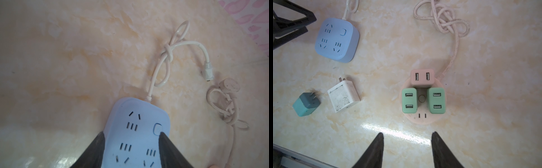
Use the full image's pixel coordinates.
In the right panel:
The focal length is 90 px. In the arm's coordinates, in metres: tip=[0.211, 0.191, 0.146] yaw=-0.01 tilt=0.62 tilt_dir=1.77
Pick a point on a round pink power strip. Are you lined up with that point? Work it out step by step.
Round pink power strip: at (421, 120)
Spot straight below the gripper: (414, 117)
Error right in the picture ≈ 0.015 m
Error up in the picture ≈ -0.005 m
Picture right, in the arm's axes = (cos(yaw), sin(yaw)) = (cos(-0.01), sin(-0.01)) = (1.000, -0.010)
Picture up, in the arm's axes = (-sin(yaw), cos(yaw)) = (0.010, 1.000)
Move = error right × picture right + error up × picture up = 0.015 × (1.000, -0.010) + (-0.005) × (0.010, 1.000) = (0.015, -0.005) m
Goal = tip + move = (0.211, 0.191) + (0.015, -0.005) = (0.226, 0.186) m
Distance to move = √(0.015² + (-0.005)²) = 0.016 m
Lined up (within 0.02 m)? 0.016 < 0.02, so yes
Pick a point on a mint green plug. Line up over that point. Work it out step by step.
Mint green plug: at (409, 100)
Spot straight below the gripper: (414, 117)
Error right in the picture ≈ -0.005 m
Error up in the picture ≈ 0.035 m
Picture right, in the arm's axes = (cos(yaw), sin(yaw)) = (cos(-0.01), sin(-0.01)) = (1.000, -0.010)
Picture up, in the arm's axes = (-sin(yaw), cos(yaw)) = (0.010, 1.000)
Move = error right × picture right + error up × picture up = -0.005 × (1.000, -0.010) + 0.035 × (0.010, 1.000) = (-0.005, 0.035) m
Goal = tip + move = (0.211, 0.191) + (-0.005, 0.035) = (0.206, 0.226) m
Distance to move = √((-0.005)² + 0.035²) = 0.035 m
Lined up already (within 0.02 m)? 0.035 ≥ 0.02, so no
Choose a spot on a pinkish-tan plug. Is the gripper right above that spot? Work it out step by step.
Pinkish-tan plug: at (422, 76)
Spot straight below the gripper: (414, 117)
Error right in the picture ≈ 0.017 m
Error up in the picture ≈ 0.071 m
Picture right, in the arm's axes = (cos(yaw), sin(yaw)) = (cos(-0.01), sin(-0.01)) = (1.000, -0.010)
Picture up, in the arm's axes = (-sin(yaw), cos(yaw)) = (0.010, 1.000)
Move = error right × picture right + error up × picture up = 0.017 × (1.000, -0.010) + 0.071 × (0.010, 1.000) = (0.018, 0.071) m
Goal = tip + move = (0.211, 0.191) + (0.018, 0.071) = (0.229, 0.262) m
Distance to move = √(0.018² + 0.071²) = 0.073 m
Lined up (within 0.02 m)? 0.073 ≥ 0.02, so no
